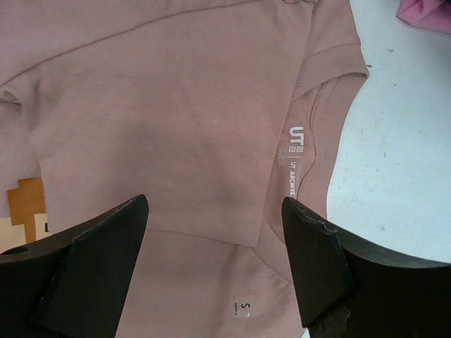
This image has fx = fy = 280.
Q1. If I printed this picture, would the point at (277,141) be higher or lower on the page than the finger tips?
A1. The point at (277,141) is higher in the picture.

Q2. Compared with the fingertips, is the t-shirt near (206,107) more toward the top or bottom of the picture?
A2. The t-shirt near (206,107) is nearer the top of the picture than the fingertips.

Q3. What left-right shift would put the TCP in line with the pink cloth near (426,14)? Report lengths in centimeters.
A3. Estimate: 15.8 cm right.

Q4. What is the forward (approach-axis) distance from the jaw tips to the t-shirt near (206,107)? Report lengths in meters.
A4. About 0.089 m along the axis.

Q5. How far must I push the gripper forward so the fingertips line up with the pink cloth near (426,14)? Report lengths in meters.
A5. Around 0.144 m forward.

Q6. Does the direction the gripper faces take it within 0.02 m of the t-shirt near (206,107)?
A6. Yes.

